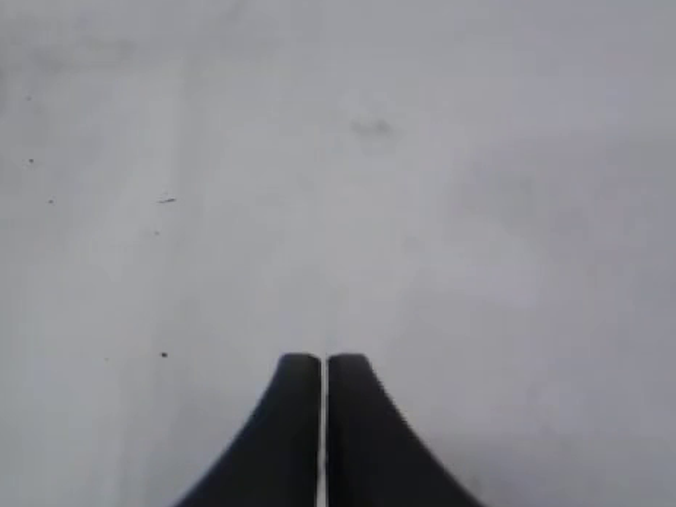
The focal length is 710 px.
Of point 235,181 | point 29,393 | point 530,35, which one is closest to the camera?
point 29,393

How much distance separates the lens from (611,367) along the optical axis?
18.4cm

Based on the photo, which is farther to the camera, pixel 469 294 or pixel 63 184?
pixel 63 184

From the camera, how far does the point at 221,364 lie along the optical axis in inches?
7.42

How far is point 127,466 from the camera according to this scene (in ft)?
0.580

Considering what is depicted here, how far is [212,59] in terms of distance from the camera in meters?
0.245

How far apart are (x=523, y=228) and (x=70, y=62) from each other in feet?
0.539

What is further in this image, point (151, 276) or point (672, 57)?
point (672, 57)

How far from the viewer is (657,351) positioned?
0.608 ft

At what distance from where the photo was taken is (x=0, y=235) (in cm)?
21.3

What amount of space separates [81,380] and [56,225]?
0.051 m

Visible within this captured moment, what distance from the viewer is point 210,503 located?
0.075 meters

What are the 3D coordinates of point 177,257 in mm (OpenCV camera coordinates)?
(-46, 1, 205)

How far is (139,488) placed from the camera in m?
0.174

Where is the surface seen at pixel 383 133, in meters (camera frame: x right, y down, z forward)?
(0.014, -0.038, 0.225)

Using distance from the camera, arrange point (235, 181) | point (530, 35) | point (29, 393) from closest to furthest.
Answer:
point (29, 393)
point (235, 181)
point (530, 35)

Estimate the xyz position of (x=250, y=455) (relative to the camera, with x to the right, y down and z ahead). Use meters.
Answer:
(-0.010, 0.023, 0.085)

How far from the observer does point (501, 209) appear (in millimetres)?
208

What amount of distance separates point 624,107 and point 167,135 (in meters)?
0.145

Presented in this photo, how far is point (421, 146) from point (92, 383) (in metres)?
0.117

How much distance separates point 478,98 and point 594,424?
0.107 m

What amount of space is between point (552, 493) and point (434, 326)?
48 mm

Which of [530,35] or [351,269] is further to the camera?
[530,35]
